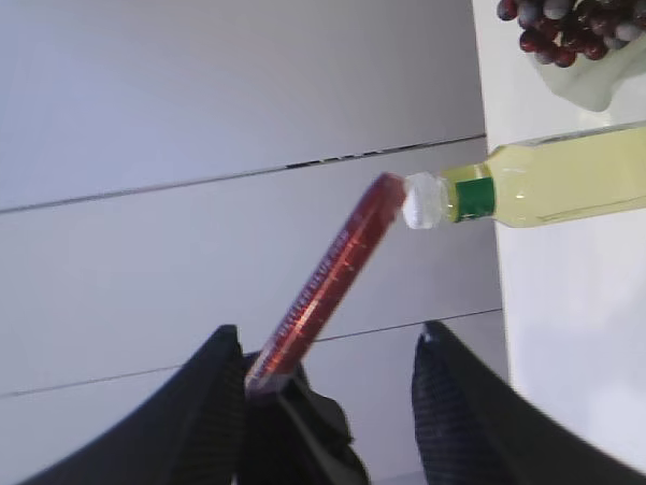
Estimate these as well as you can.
Pixel (353, 370) sits 117.9cm from the camera.
The distance of pixel (353, 370) from pixel (328, 336) is about 9.9cm.
In this image, the depth of pixel (162, 181) is roughly 106.0cm.
From the lens, pixel (589, 85) is about 44.2cm away.
Pixel (3, 113) lies at a distance from pixel (162, 181) of about 31.4cm.
The z-distance from the camera to pixel (632, 270) is 46.5cm.
The real-world distance between pixel (274, 41) and pixel (632, 270) is approximately 79.2cm.
The photo places pixel (274, 41) at a depth of 102.9cm.
